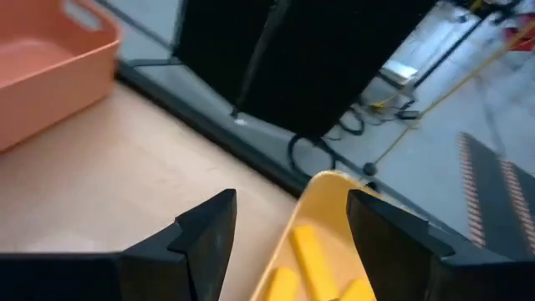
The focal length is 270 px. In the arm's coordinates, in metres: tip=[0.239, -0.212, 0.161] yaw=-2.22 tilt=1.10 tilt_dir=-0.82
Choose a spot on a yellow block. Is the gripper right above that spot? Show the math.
Yellow block: pixel (307, 250)
Where the gripper would land: (219, 296)
Gap right in the image ≈ 0.084 m
Gap up in the image ≈ 0.048 m
Image right, in the arm's axes = (cos(yaw), sin(yaw)) = (cos(-2.22), sin(-2.22)) = (-0.605, -0.797)
Image up, in the arm's axes = (-sin(yaw), cos(yaw)) = (0.797, -0.605)
Move = gap right × image right + gap up × image up = 0.084 × (-0.605, -0.797) + 0.048 × (0.797, -0.605) = (-0.013, -0.096) m
Target = tip + move = (0.239, -0.212) + (-0.013, -0.096) = (0.226, -0.308) m
Length of the move = √((-0.013)² + (-0.096)²) = 0.097 m
Lined up (within 0.02 m)? 0.097 ≥ 0.02, so no
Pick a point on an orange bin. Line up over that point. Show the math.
Orange bin: pixel (58, 46)
Where the gripper would land: (219, 296)
Gap right in the image ≈ -0.225 m
Gap up in the image ≈ 0.242 m
Image right, in the arm's axes = (cos(yaw), sin(yaw)) = (cos(-2.22), sin(-2.22)) = (-0.605, -0.797)
Image up, in the arm's axes = (-sin(yaw), cos(yaw)) = (0.797, -0.605)
Move = gap right × image right + gap up × image up = -0.225 × (-0.605, -0.797) + 0.242 × (0.797, -0.605) = (0.329, 0.033) m
Target = tip + move = (0.239, -0.212) + (0.329, 0.033) = (0.568, -0.179) m
Length of the move = √(0.329² + 0.033²) = 0.331 m
Already lined up (within 0.02 m)? 0.331 ≥ 0.02, so no
